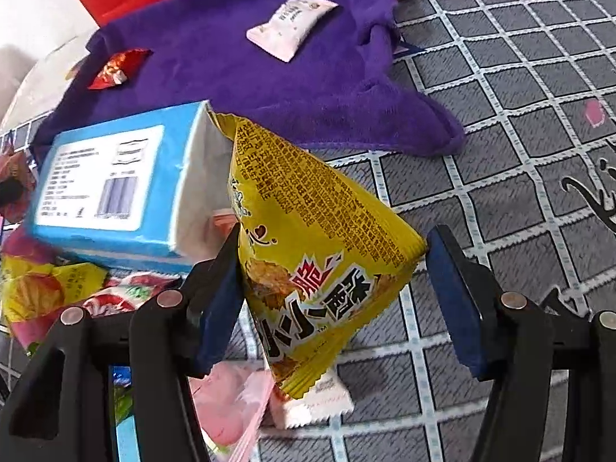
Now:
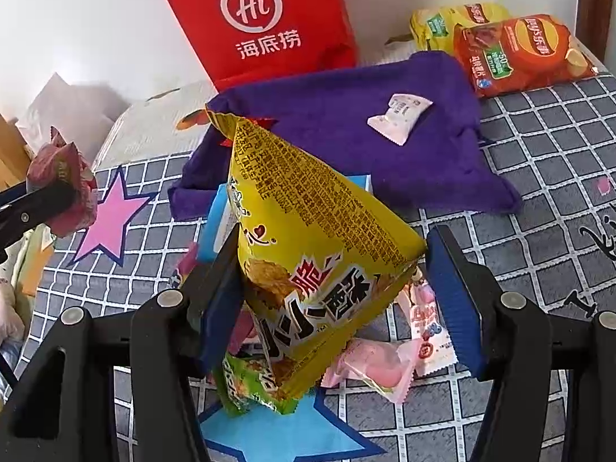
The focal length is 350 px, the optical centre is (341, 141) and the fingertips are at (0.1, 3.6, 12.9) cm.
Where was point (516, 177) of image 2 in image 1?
[455, 99]
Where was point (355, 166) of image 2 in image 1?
[231, 97]
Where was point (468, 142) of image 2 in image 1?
[377, 47]
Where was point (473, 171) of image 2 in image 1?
[384, 89]
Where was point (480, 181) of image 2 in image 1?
[396, 104]
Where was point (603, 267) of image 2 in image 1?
[601, 245]
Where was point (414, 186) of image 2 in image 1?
[302, 117]
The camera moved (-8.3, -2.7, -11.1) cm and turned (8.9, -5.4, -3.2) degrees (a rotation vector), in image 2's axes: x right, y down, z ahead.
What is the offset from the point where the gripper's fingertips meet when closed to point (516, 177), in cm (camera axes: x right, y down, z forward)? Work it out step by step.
Match in image 1: (455, 99)
Lens distortion: too large to triangulate
Estimated depth ≈ 32.7 cm
Right of the camera ≈ 18.0 cm
Down from the camera ≈ 3.8 cm
Offset = (right, down, depth) − fingertips = (18.0, 3.8, 32.7) − (0.1, 3.6, 12.9) = (17.9, 0.2, 19.8) cm
Between the fingers? no
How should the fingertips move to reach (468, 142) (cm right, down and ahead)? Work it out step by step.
Match in image 1: (377, 47)
Lens distortion: too large to triangulate
Estimated depth ≈ 33.8 cm
Right of the camera ≈ 12.9 cm
Down from the camera ≈ 0.2 cm
Offset = (right, down, depth) − fingertips = (12.9, 0.2, 33.8) − (0.1, 3.6, 12.9) = (12.8, -3.4, 20.9) cm
Between the fingers? no
